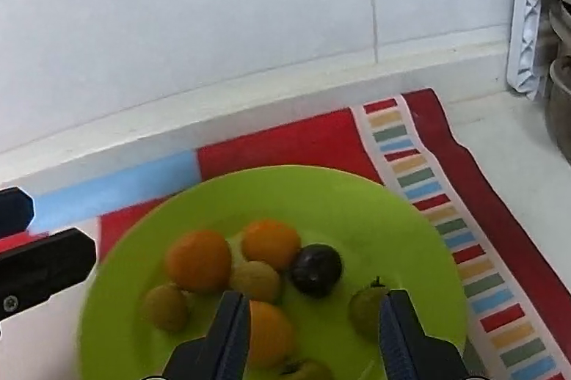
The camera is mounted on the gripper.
Edge to edge, the dark fruit at column 317, row 268 spans 27 mm.
